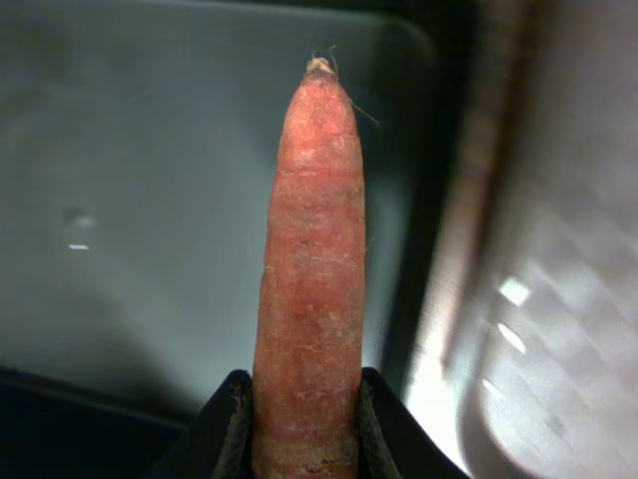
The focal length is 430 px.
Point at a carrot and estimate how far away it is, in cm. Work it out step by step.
Position in the image: (307, 370)
Edges: (265, 267), (363, 271)
Apparent size = √((363 - 265)² + (271 - 267)²) = 98 px
True size ≈ 1.8 cm
Distance = focal length × true size / apparent size = 430 × 1.8 / 98 = 7.9 cm
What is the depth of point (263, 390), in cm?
7.5
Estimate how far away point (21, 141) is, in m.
0.170
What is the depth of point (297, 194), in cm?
7.7
